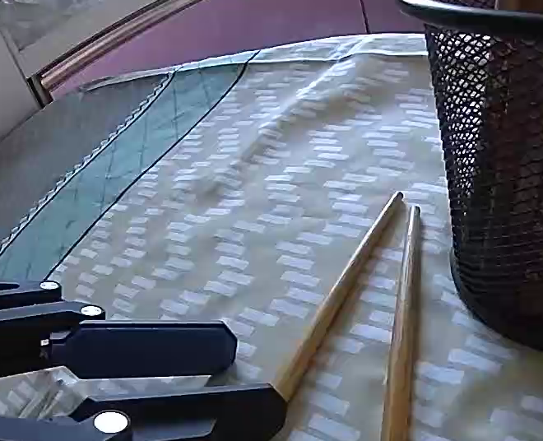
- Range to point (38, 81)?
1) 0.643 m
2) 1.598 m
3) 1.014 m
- 1) 0.643 m
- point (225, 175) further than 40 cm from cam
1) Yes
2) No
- 2) No
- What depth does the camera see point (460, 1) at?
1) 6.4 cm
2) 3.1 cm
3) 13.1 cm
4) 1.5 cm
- 3) 13.1 cm
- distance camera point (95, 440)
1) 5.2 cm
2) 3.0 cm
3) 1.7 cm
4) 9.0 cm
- 4) 9.0 cm
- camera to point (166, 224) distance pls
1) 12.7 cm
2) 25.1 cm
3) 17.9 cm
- 2) 25.1 cm
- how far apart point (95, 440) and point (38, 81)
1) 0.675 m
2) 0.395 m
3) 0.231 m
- 1) 0.675 m
